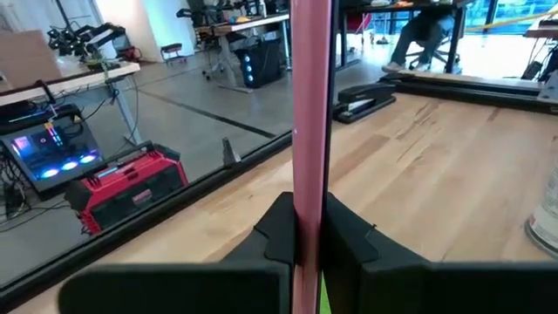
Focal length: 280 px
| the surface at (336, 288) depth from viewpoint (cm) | 8 |
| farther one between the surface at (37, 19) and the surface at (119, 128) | surface at (37, 19) |
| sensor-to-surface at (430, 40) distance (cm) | 291 |
